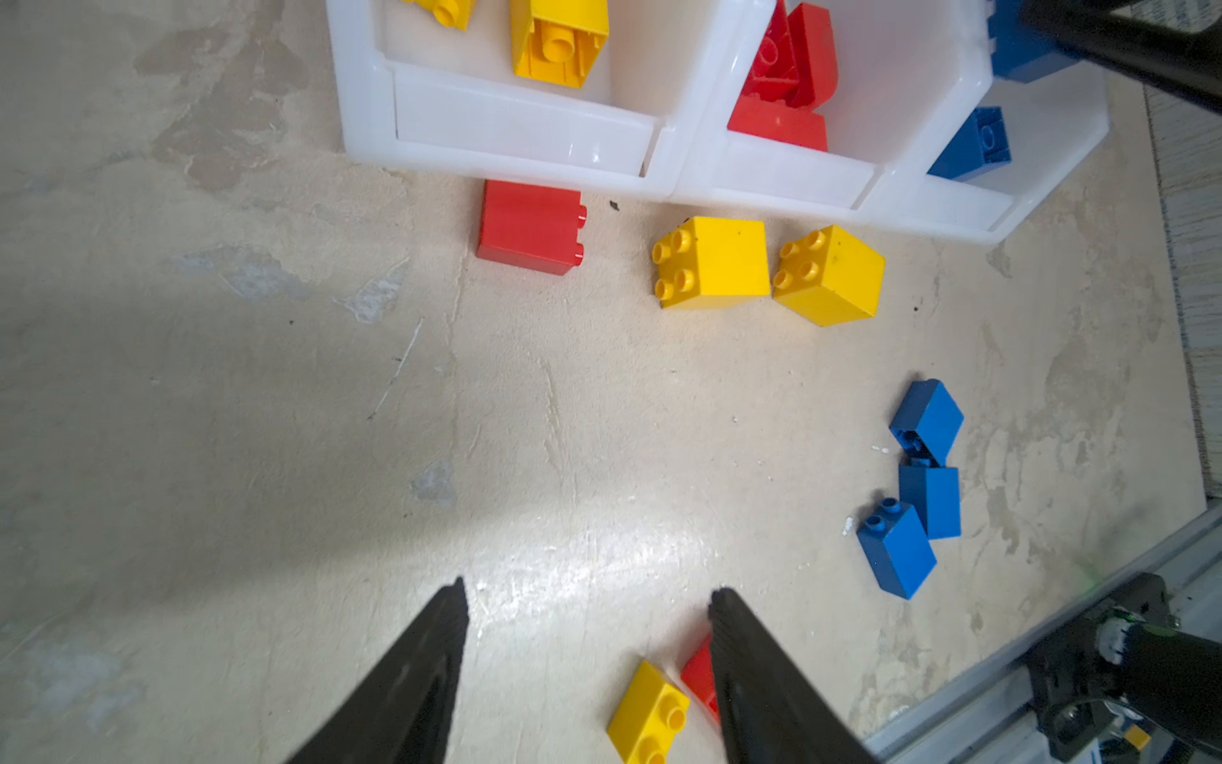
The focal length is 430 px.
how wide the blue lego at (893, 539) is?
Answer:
Width-wise, the blue lego at (893, 539) comes in at 0.035 m.
